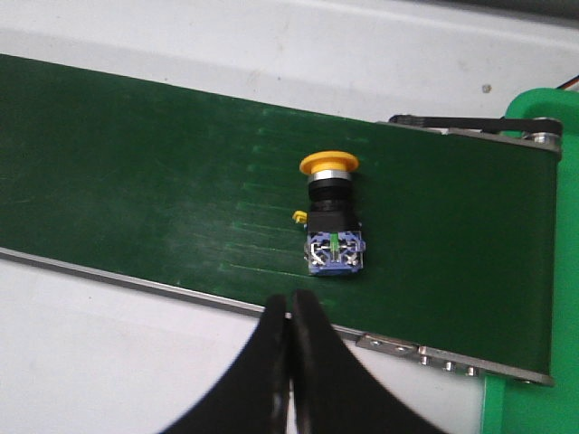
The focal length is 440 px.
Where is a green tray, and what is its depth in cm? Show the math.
Pixel: (146, 180)
Opposite edges: (257, 303), (293, 109)
Span in the image = √((293 - 257)² + (303 - 109)²) = 197 px
True span ≈ 14.0 cm
Depth = focal length × true span / span in the image = 440 × 14.0 / 197 = 31.3 cm
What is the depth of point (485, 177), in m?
0.303
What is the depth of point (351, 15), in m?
0.438
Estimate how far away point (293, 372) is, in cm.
9.5
